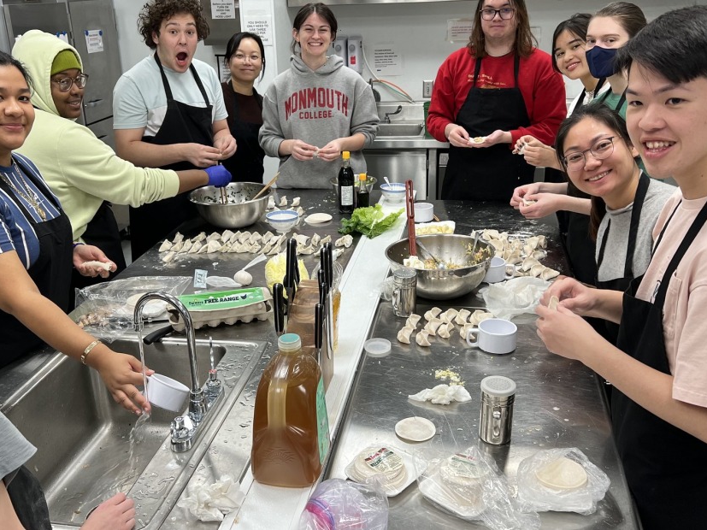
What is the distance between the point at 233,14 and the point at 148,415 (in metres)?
4.17

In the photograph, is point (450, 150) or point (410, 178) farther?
point (410, 178)

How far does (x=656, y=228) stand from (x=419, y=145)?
11.1 feet

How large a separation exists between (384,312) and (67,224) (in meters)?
1.07

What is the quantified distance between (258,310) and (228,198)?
1297 mm

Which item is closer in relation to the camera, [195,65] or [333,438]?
[333,438]

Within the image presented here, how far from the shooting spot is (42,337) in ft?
5.68

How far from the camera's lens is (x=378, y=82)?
5.55 m

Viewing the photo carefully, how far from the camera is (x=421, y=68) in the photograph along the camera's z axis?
18.1 ft

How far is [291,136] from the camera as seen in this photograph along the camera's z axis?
384cm

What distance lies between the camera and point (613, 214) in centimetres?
212

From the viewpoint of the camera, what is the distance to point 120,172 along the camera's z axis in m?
2.45

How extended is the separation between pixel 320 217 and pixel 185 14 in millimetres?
1240

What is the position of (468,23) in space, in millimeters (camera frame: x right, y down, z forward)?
(928, -1948, 5324)

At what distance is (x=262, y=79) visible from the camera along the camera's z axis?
17.6 feet

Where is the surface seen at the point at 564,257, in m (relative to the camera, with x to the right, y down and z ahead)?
(0.82, -0.03, 2.57)

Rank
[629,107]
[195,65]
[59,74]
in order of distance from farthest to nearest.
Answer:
[195,65] → [59,74] → [629,107]

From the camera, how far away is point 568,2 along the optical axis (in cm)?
515

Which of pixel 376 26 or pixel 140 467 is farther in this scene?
pixel 376 26

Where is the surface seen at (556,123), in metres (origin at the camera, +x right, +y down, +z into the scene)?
(1.10, -0.77, 3.61)

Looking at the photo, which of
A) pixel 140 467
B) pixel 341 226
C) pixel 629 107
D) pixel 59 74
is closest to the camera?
pixel 629 107

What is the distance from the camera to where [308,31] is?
3.63m

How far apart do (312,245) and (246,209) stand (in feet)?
1.42
